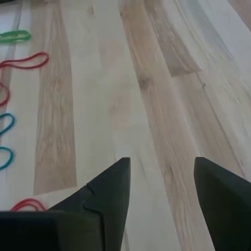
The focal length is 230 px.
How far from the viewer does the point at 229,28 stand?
1.054 ft

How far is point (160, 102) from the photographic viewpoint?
27.4 centimetres

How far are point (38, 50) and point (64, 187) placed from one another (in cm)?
23.5

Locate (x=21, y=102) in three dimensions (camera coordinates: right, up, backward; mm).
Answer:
(-138, 31, -312)

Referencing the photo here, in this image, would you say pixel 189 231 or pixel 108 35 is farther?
pixel 108 35

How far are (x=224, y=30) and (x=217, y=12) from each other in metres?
0.046

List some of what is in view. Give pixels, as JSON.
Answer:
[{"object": "green band", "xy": [9, 35]}, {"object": "red band", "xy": [6, 63]}]

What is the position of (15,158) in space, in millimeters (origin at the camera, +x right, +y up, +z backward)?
(-124, -38, -266)

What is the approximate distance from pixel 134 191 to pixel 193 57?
0.197 m

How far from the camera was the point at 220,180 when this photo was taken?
77mm

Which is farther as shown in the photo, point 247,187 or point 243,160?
point 243,160

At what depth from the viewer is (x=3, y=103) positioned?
31.5 cm

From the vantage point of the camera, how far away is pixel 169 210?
0.680ft

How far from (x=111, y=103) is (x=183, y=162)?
0.377 feet

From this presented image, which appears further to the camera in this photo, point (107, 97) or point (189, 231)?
point (107, 97)

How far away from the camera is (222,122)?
0.804 ft

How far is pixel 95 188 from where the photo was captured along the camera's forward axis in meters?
0.072

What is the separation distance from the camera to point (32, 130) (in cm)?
28.4
